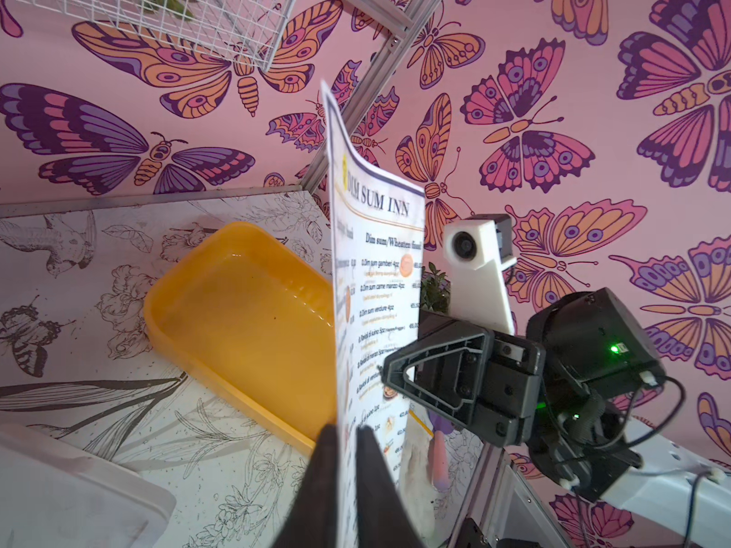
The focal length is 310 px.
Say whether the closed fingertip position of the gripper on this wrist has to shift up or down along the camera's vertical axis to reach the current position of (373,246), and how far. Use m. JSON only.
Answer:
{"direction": "up", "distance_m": 0.060}

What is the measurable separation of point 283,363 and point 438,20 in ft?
2.166

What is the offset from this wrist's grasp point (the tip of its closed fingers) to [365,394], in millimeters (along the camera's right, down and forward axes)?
(5, 4, 49)

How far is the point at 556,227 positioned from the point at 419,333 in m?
0.483

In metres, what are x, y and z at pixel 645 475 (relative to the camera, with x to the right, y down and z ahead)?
(0.223, 0.150, 0.262)

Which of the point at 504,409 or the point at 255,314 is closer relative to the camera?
the point at 504,409

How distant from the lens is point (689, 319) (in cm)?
50.6

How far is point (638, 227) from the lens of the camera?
0.510 metres

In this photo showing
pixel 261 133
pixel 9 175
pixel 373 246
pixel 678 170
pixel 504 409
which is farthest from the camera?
pixel 261 133

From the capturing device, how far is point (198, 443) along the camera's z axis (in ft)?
1.225

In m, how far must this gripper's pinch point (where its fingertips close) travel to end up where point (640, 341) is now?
0.239

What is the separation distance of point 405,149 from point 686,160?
1.466 ft

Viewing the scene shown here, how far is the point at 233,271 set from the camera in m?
0.525

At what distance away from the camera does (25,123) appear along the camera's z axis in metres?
0.338

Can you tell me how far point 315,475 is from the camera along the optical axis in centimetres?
7.2

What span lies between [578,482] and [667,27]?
0.557 meters

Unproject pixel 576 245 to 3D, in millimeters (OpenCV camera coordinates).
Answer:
(367, -47, 559)

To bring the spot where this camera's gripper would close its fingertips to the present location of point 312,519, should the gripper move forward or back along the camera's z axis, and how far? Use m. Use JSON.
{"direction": "back", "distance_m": 0.034}

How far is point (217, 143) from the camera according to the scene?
0.548m

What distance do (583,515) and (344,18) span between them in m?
1.036

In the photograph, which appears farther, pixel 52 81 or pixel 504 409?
pixel 52 81

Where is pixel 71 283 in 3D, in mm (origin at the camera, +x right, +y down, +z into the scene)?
(-380, 11, 375)

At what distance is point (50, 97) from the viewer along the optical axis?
13.24 inches

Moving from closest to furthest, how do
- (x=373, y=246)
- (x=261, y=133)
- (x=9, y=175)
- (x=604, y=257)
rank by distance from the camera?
(x=373, y=246), (x=9, y=175), (x=604, y=257), (x=261, y=133)

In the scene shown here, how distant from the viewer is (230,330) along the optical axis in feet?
1.539

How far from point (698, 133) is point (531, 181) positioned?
20.3 cm

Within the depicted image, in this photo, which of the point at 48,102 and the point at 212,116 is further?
the point at 212,116
